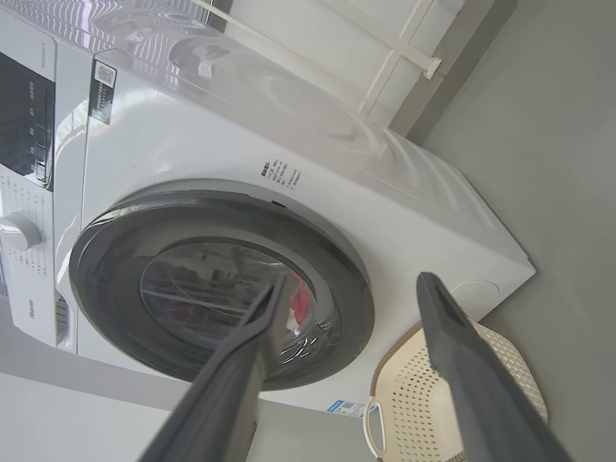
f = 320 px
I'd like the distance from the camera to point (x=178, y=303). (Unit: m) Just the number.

0.625

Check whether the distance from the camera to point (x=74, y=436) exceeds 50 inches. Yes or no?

yes

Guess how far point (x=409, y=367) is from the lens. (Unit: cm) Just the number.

61.4

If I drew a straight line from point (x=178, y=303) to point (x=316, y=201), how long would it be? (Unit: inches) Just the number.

14.4

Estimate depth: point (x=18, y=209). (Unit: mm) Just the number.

486

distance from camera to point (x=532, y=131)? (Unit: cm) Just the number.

67.9

